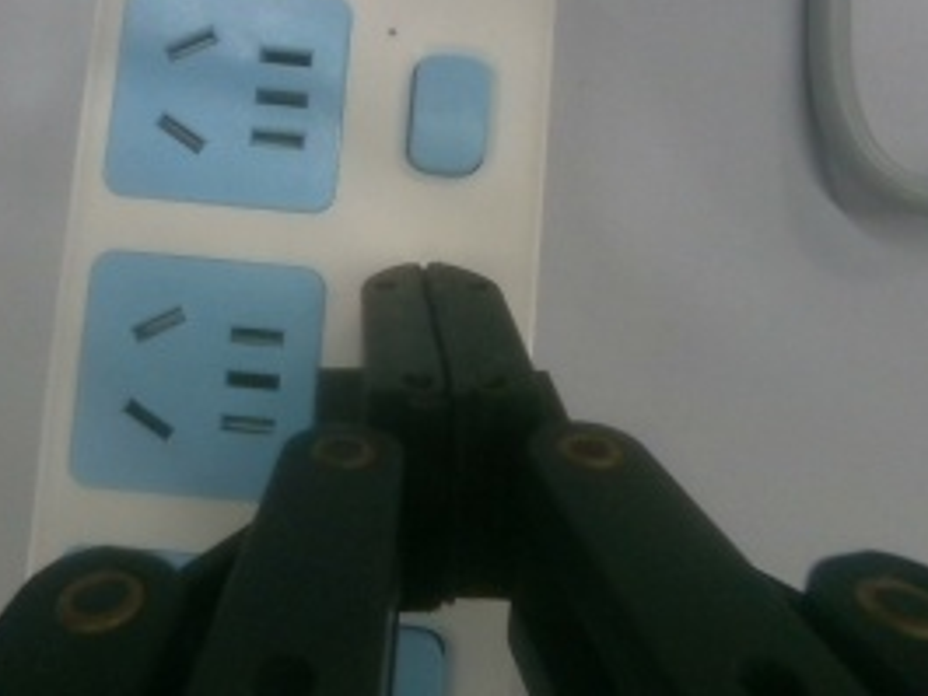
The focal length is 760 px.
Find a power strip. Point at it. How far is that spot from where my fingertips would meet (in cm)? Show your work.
Where the fingertips would meet: pixel (416, 320), depth ≈ 11.2 cm
Power strip: pixel (313, 131), depth ≈ 11.3 cm
Forward = object depth − fingertip depth = 11.3 − 11.2 = 0.1 cm
Right of the fingertips ≈ -1.5 cm
Down from the fingertips ≈ -2.8 cm
Total distance = √(forward² + right² + down²) = √(0.1² + (-1.5)² + (-2.8)²) = 3.2 cm
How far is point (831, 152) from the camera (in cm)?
14.7
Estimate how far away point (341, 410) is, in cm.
8.6
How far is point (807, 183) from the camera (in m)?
0.15
